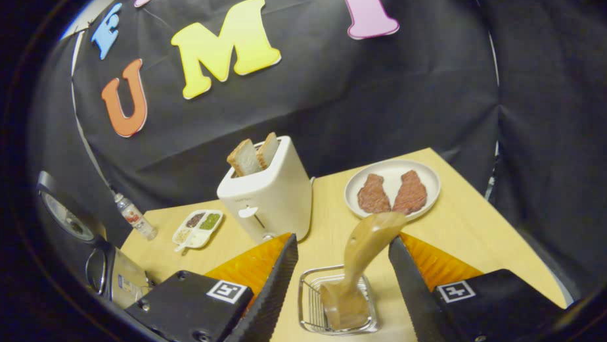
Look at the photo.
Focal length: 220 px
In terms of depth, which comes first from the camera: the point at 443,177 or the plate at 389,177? the point at 443,177
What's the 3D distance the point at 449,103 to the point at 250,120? about 66.5cm
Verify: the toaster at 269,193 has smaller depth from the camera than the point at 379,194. yes
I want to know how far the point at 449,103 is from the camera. about 55.5cm
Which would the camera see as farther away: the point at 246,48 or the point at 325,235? the point at 246,48
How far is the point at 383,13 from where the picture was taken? about 43.1cm
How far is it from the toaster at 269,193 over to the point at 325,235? about 14.5cm
